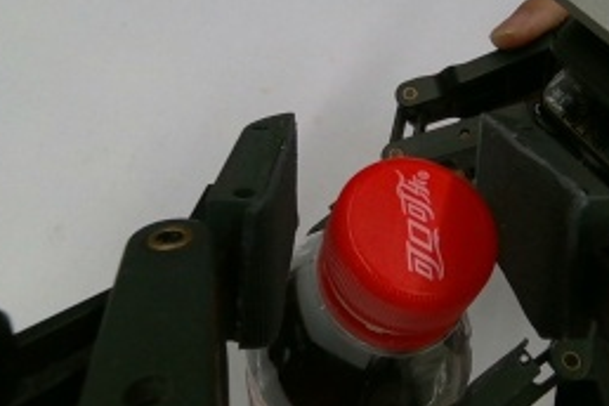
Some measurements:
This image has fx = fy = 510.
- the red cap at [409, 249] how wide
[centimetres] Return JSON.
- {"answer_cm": 2.8}
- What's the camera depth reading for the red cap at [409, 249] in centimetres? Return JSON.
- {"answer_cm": 8.6}
